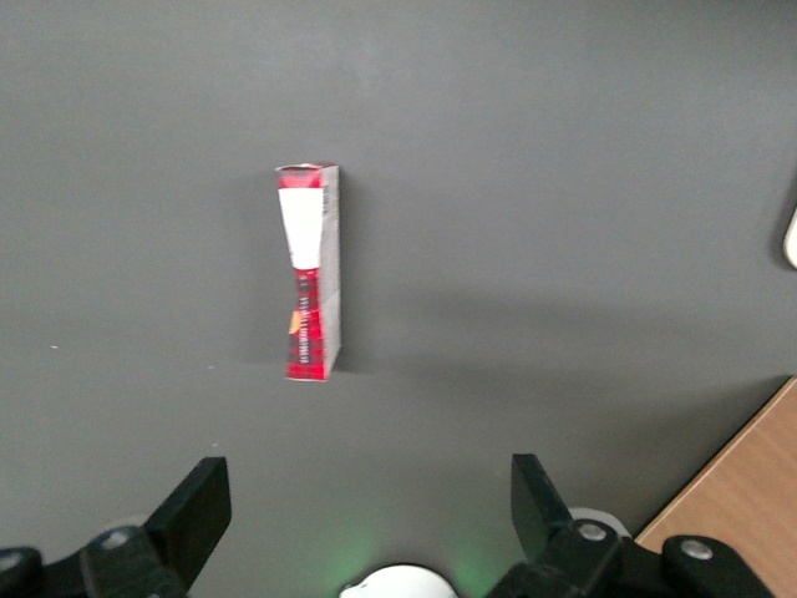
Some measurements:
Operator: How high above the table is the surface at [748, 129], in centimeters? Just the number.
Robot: 0.0
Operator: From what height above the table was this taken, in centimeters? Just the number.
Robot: 53.9
